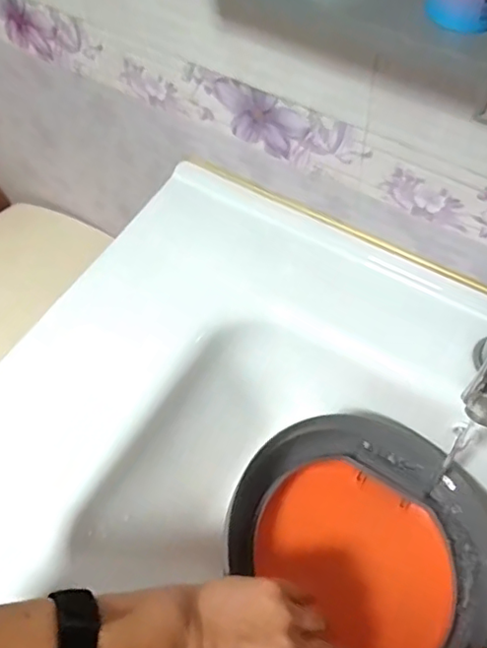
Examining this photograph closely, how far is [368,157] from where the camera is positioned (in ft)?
1.680

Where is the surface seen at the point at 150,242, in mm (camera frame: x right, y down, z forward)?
(-99, -86, 642)

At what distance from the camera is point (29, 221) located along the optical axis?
0.967m

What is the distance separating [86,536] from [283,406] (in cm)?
23.6

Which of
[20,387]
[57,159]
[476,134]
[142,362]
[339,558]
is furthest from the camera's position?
[57,159]

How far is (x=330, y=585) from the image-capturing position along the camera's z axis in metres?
0.473

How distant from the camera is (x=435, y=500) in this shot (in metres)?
0.531

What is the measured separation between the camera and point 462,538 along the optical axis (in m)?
0.509

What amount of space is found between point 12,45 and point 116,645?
0.633 metres

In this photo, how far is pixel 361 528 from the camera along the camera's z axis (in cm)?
51.2

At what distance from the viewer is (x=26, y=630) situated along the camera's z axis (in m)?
0.303

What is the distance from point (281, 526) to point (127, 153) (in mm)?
476

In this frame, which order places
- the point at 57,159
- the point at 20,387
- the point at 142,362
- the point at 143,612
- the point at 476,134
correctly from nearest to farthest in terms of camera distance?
the point at 143,612
the point at 476,134
the point at 20,387
the point at 142,362
the point at 57,159

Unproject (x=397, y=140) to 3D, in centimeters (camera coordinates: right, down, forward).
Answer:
(12.8, -15.1, 48.1)

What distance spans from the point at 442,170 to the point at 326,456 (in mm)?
272

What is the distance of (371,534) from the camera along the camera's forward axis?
0.511m

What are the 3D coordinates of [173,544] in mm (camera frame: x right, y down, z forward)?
(-67, 211, 555)

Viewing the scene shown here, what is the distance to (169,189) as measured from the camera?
0.650m

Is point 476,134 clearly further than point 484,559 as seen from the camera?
No

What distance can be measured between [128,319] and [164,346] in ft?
0.163

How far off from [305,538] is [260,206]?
379 mm

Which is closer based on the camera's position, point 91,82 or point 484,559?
point 484,559

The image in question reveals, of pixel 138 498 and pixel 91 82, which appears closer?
pixel 138 498
